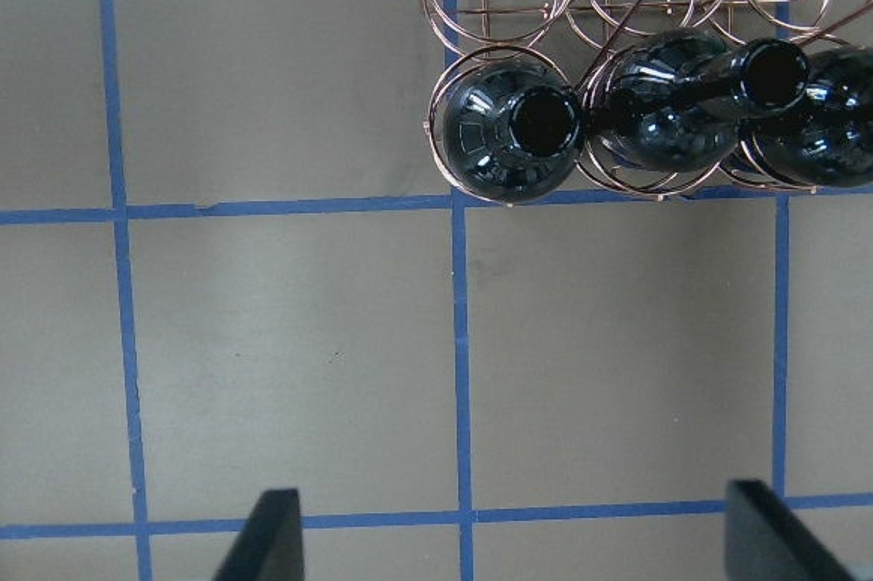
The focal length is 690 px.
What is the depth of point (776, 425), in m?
0.529
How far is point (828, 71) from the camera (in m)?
0.347
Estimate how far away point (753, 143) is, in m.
0.391
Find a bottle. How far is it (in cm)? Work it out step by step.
Position in the image: (669, 104)
Opposite edges: (684, 171), (702, 31)
Size in pixels = sqrt((702 - 684)^2 + (171 - 31)^2) = 141 px
Real size ≈ 6.9 cm
Depth = focal length * real size / size in pixels = 690 * 6.9 / 141 = 33.8 cm
